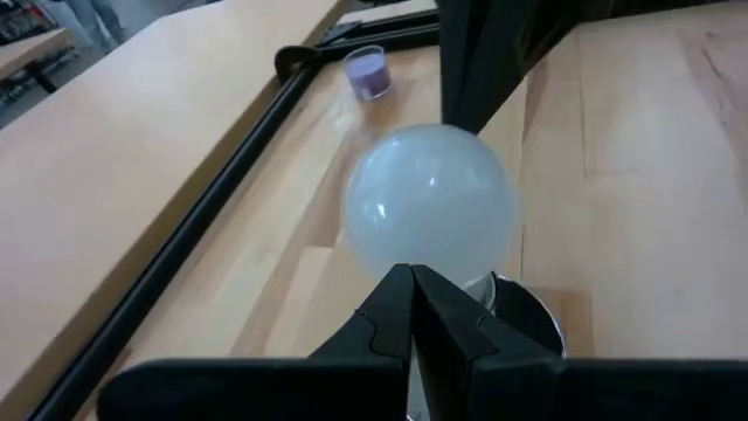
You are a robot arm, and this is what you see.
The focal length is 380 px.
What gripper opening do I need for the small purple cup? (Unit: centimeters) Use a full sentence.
The width of the small purple cup is 4.6 centimeters.
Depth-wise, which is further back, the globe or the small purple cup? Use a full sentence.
Of the globe and the small purple cup, the one farther from the camera is the small purple cup.
